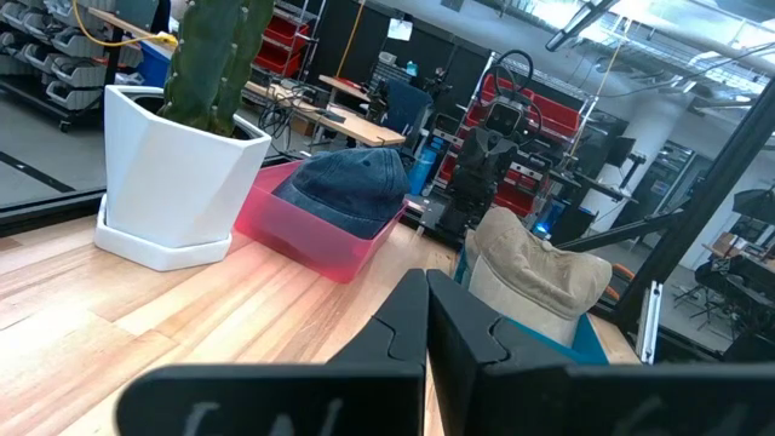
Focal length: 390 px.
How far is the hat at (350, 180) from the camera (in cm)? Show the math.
Actual size ≈ 14.6 cm
Endpoints: (309, 160), (401, 206)
Apparent size = √((401 - 309)² + (206 - 160)²) = 103 px
Depth = focal length · actual size / apparent size = 390 · 14.6 / 103 = 55.3 cm
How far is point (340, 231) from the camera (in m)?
0.458
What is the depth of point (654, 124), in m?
4.448
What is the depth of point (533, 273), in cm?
48.2
